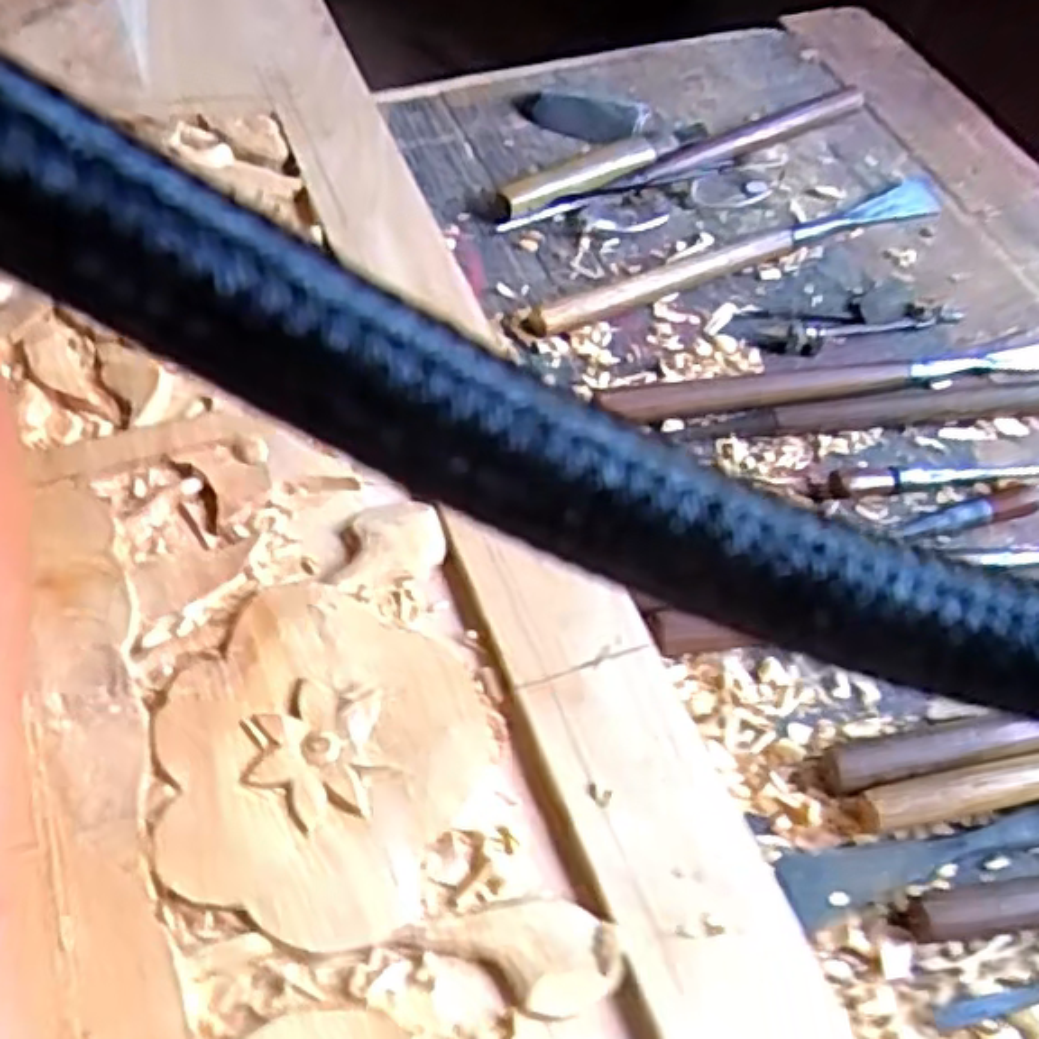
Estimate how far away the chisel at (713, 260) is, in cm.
55.8
